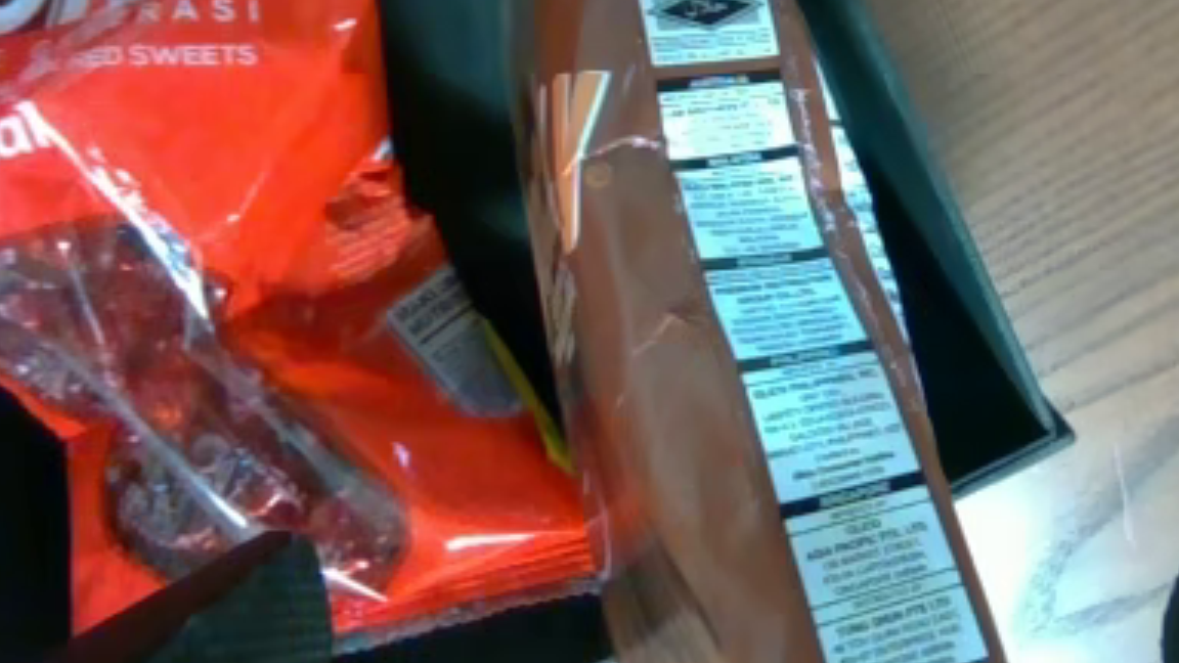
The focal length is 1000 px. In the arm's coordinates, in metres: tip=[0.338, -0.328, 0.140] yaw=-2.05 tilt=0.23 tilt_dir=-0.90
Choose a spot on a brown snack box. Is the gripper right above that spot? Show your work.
Brown snack box: at (732, 299)
Spot straight below the gripper: (713, 484)
Gap right in the picture ≈ 0.003 m
Gap up in the picture ≈ 0.018 m
Picture right, in the arm's axes = (cos(yaw), sin(yaw)) = (cos(-2.05), sin(-2.05)) = (-0.461, -0.887)
Picture up, in the arm's axes = (-sin(yaw), cos(yaw)) = (0.887, -0.461)
Move = gap right × picture right + gap up × picture up = 0.003 × (-0.461, -0.887) + 0.018 × (0.887, -0.461) = (0.015, -0.011) m
Target = tip + move = (0.338, -0.328) + (0.015, -0.011) = (0.353, -0.339) m
Distance to move = √(0.015² + (-0.011)²) = 0.019 m
Lined up (within 0.02 m)? 0.019 < 0.02, so yes
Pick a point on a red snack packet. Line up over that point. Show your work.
Red snack packet: at (59, 142)
Spot straight below the gripper: (713, 484)
Gap right in the picture ≈ -0.093 m
Gap up in the picture ≈ 0.033 m
Picture right, in the arm's axes = (cos(yaw), sin(yaw)) = (cos(-2.05), sin(-2.05)) = (-0.461, -0.887)
Picture up, in the arm's axes = (-sin(yaw), cos(yaw)) = (0.887, -0.461)
Move = gap right × picture right + gap up × picture up = -0.093 × (-0.461, -0.887) + 0.033 × (0.887, -0.461) = (0.072, 0.067) m
Target = tip + move = (0.338, -0.328) + (0.072, 0.067) = (0.410, -0.261) m
Distance to move = √(0.072² + 0.067²) = 0.098 m
Lined up before moving (within 0.02 m)? 0.098 ≥ 0.02, so no
